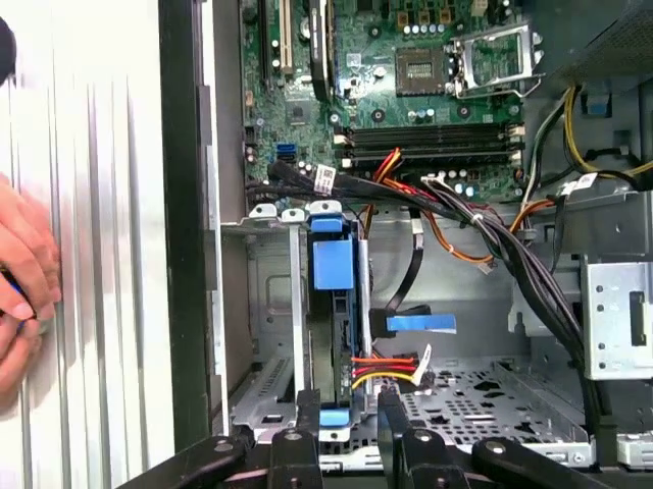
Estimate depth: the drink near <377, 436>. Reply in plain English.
I don't see any drink in this image.

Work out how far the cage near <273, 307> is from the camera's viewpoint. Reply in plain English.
Depth: 37.5 cm.

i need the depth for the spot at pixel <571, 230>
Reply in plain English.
Somewhere near 27.8 cm.

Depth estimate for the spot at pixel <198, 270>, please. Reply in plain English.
Close to 20.6 cm.

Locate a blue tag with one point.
<418, 322>

